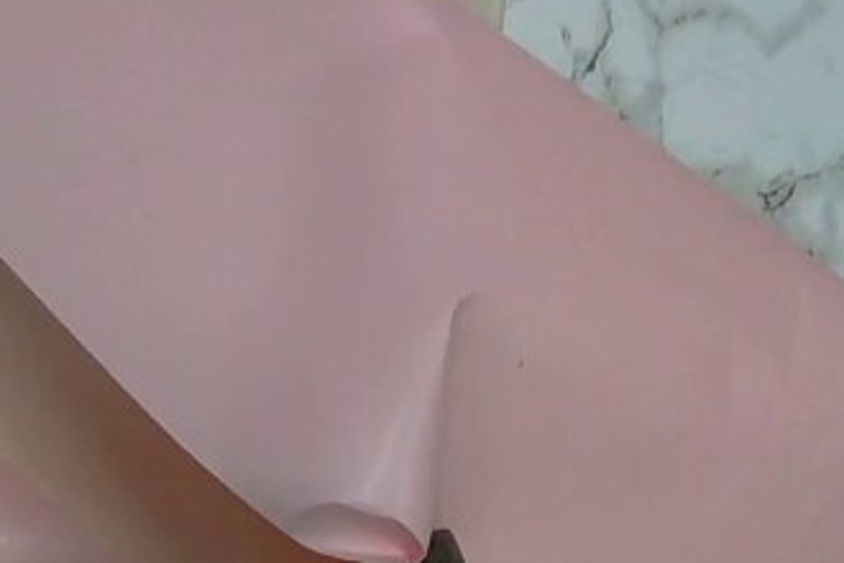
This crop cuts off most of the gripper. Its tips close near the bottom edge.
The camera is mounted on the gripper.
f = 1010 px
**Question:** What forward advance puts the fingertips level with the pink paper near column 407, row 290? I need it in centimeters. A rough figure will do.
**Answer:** 2

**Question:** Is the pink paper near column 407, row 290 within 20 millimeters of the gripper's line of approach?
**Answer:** Nope.

